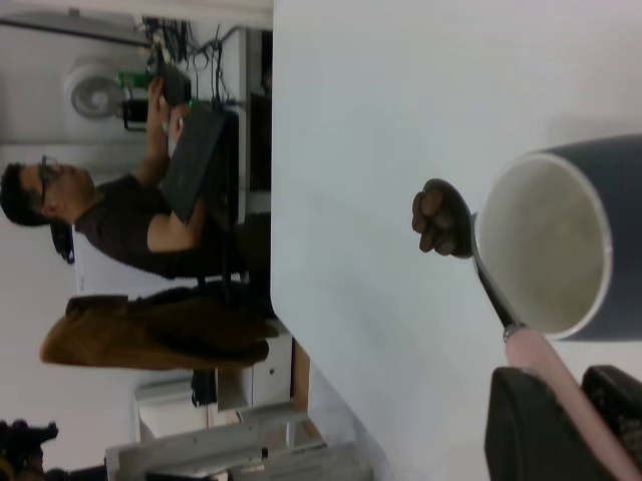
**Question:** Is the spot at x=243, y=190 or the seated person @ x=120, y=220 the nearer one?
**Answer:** The closer one is the spot at x=243, y=190.

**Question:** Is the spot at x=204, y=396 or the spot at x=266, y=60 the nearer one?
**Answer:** The closer one is the spot at x=266, y=60.

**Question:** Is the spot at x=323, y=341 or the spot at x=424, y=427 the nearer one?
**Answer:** The closer one is the spot at x=424, y=427.

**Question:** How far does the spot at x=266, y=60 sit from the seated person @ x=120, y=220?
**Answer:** Roughly 0.78 metres in a straight line.

